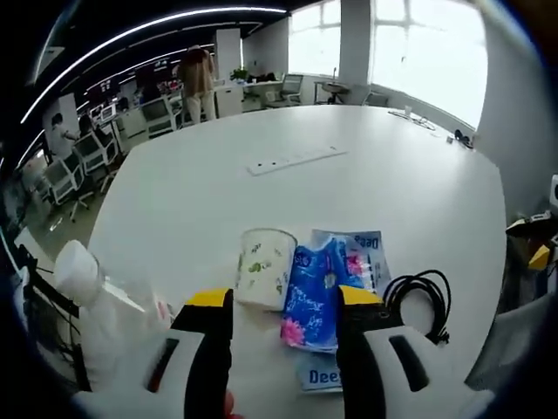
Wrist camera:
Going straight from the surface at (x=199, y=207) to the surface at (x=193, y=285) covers 158 millimetres.
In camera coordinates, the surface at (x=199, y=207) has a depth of 319 millimetres.
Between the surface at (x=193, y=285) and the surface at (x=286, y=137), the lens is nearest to the surface at (x=193, y=285).
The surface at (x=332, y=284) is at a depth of 184 millimetres.
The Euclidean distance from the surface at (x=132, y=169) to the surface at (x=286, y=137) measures 539 millimetres.
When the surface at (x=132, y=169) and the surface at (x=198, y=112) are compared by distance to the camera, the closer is the surface at (x=132, y=169).
